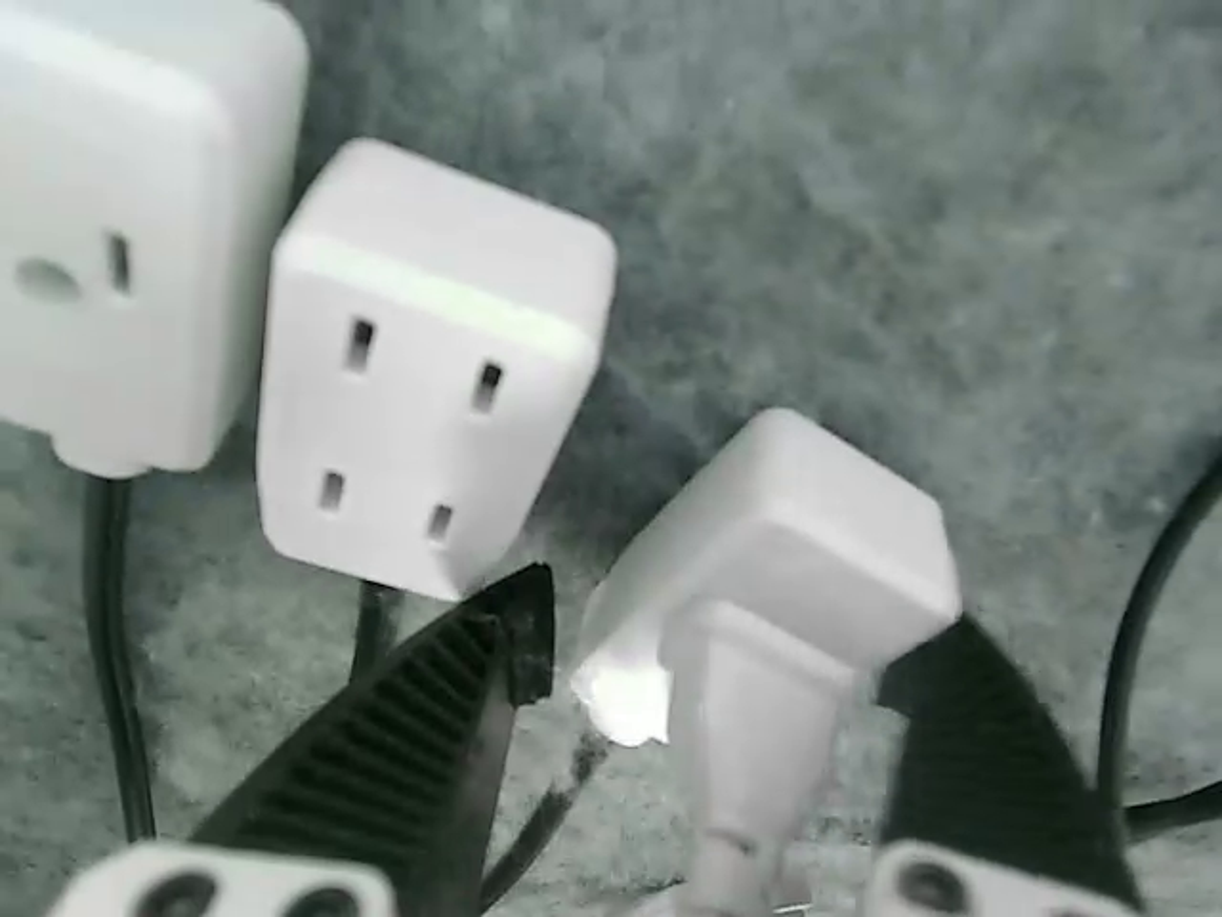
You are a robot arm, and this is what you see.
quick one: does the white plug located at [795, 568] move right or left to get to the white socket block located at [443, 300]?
left

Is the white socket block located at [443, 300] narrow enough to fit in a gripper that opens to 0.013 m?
no

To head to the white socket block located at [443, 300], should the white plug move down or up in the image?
up

